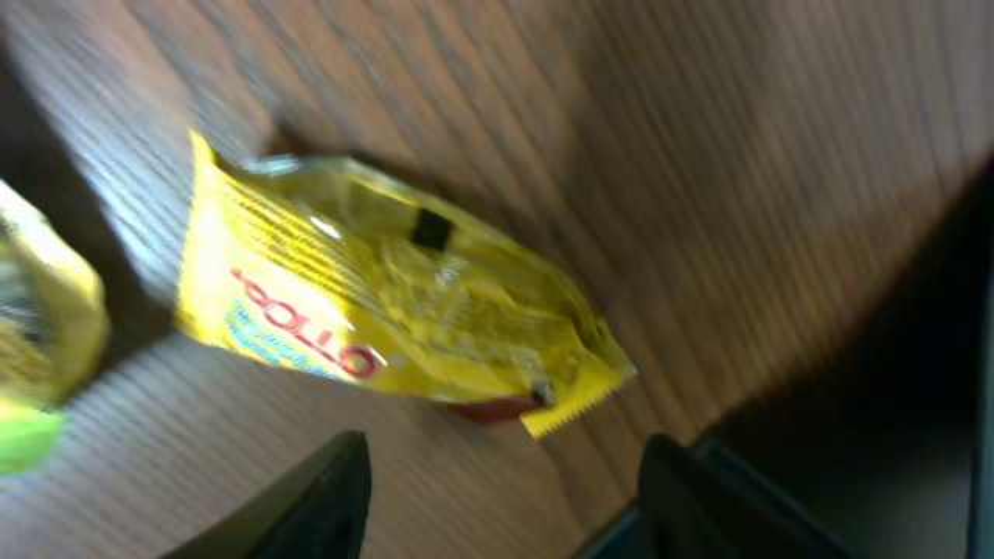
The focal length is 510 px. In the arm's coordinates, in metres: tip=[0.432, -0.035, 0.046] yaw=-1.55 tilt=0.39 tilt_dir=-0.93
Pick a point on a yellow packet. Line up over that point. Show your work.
Yellow packet: pixel (353, 284)
Going straight down, the gripper lands at: (470, 411)
Offset right in the image ≈ -0.023 m
Offset up in the image ≈ 0.030 m
Image right, in the arm's axes = (cos(yaw), sin(yaw)) = (cos(-1.55), sin(-1.55)) = (0.021, -1.000)
Image up, in the arm's axes = (-sin(yaw), cos(yaw)) = (1.000, 0.021)
Move = offset right * image right + offset up * image up = -0.023 * (0.021, -1.000) + 0.030 * (1.000, 0.021) = (0.030, 0.024) m
New position = tip + move = (0.432, -0.035) + (0.030, 0.024) = (0.462, -0.011) m
Length of the move = sqrt(0.030^2 + 0.024^2) = 0.038 m
Lined up to begin with (within 0.02 m)? 0.038 >= 0.02, so no
